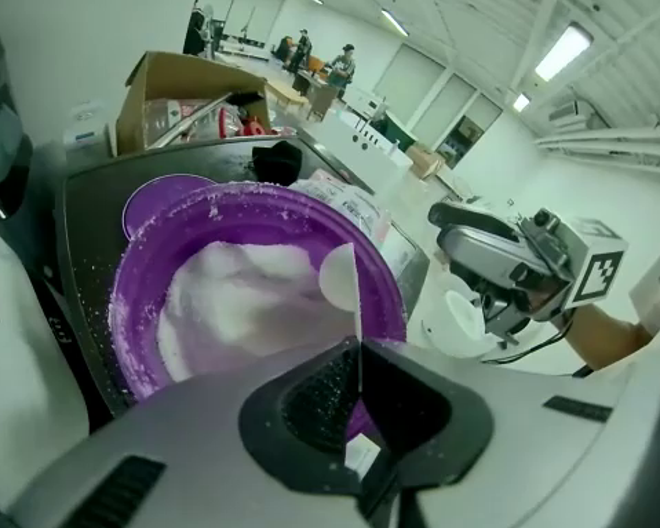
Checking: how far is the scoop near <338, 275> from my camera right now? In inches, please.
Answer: 5.3 in
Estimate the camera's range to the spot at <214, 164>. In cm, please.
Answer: 36.2 cm
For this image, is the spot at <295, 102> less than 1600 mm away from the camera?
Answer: no
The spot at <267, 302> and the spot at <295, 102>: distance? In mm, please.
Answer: 3879 mm
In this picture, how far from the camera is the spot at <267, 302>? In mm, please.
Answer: 164 mm
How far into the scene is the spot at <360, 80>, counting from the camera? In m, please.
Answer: 4.150 m
